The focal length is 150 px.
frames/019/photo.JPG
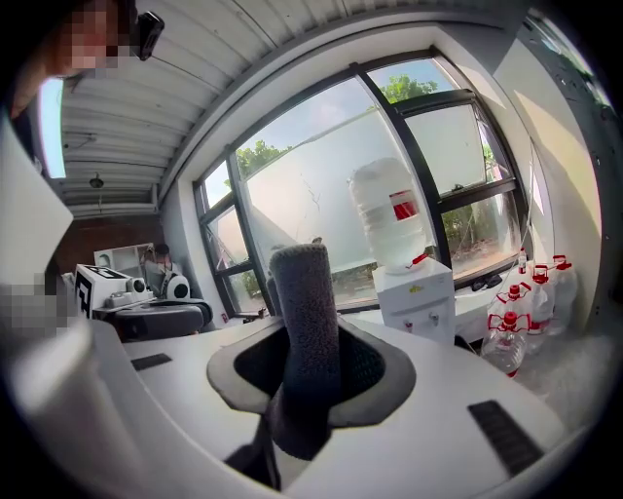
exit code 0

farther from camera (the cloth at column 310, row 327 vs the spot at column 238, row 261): The spot at column 238, row 261
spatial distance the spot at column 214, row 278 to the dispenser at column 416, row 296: 2.420 m
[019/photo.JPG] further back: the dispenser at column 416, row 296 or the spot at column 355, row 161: The spot at column 355, row 161
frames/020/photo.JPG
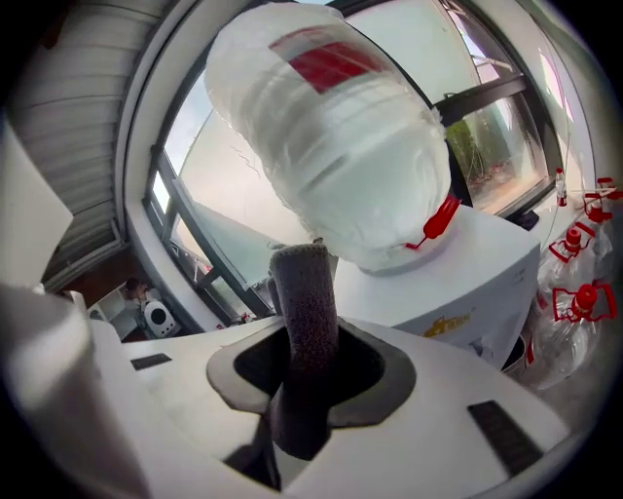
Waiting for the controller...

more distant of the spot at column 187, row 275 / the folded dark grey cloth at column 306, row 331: The spot at column 187, row 275
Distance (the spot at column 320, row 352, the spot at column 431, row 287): 0.138 m
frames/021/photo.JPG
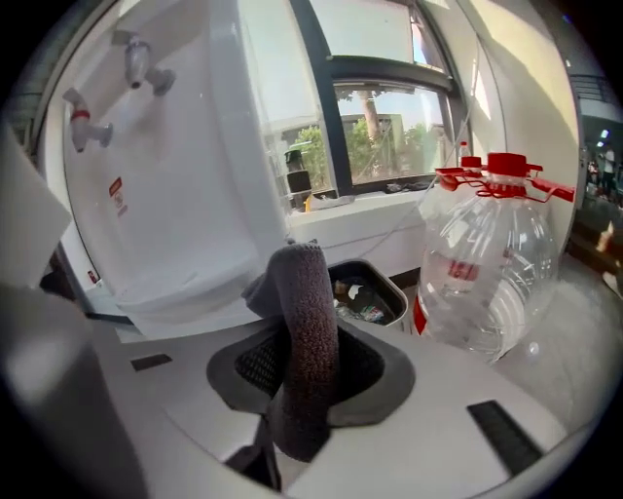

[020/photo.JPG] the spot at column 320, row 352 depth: 0.077 m
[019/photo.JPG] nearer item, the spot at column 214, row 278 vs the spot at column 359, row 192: The spot at column 359, row 192
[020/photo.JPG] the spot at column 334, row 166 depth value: 0.130 m
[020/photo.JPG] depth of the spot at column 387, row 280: 0.189 m
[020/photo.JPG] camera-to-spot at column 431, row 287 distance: 0.132 m
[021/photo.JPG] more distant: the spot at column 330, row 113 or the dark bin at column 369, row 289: The spot at column 330, row 113
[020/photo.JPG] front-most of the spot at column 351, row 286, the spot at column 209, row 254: The spot at column 351, row 286
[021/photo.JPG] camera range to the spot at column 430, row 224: 0.340 m
